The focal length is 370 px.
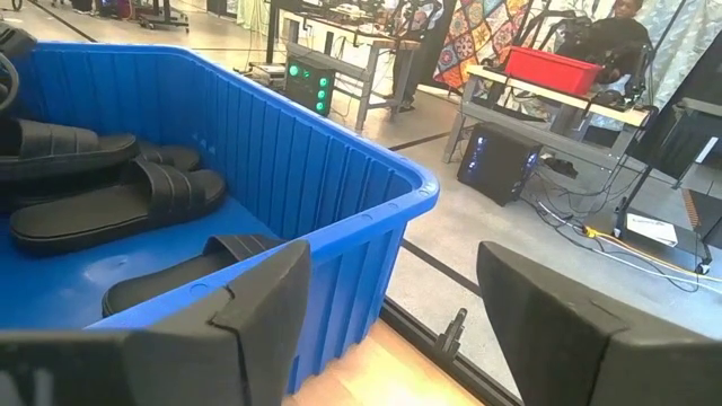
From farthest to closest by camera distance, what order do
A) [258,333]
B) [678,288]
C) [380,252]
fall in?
[678,288] > [380,252] > [258,333]

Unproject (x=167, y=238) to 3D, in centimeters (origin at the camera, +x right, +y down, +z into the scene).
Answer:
(-26.3, 5.1, 49.9)

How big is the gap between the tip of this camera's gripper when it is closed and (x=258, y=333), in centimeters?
5.0

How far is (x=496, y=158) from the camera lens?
2.763 metres

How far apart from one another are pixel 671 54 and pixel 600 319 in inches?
219.44

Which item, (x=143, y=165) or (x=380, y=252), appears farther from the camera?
(x=143, y=165)

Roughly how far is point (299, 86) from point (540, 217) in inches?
100.34

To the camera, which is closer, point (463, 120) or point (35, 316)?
point (35, 316)

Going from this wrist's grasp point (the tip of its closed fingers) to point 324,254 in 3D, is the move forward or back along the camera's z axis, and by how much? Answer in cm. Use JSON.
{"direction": "forward", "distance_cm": 12.3}

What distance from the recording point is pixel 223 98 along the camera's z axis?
56.1cm

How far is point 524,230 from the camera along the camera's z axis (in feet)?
8.383

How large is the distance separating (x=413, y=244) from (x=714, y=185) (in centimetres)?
419.9

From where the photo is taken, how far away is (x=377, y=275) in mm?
337

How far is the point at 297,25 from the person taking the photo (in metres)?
3.823

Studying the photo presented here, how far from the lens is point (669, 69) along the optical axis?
4103 millimetres

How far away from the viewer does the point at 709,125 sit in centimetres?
232.4

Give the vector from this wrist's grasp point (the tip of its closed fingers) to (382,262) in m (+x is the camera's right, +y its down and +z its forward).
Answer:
(0.011, 0.036, 0.218)

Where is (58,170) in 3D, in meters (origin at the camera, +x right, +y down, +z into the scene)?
(-0.370, -0.038, 0.444)

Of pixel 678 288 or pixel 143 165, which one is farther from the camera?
pixel 678 288

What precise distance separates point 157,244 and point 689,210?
464.6cm

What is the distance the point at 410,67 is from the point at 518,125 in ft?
4.869

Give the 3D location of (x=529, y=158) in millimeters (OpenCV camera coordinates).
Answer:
(1224, -310, 2607)

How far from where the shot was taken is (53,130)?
44.3cm

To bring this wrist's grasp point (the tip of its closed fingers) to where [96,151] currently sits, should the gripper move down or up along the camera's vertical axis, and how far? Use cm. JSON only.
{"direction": "up", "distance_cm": 8.4}

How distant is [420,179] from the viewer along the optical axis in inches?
14.04

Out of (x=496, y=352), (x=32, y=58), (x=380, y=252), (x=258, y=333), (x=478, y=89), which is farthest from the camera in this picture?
(x=478, y=89)

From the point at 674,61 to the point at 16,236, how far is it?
5617mm
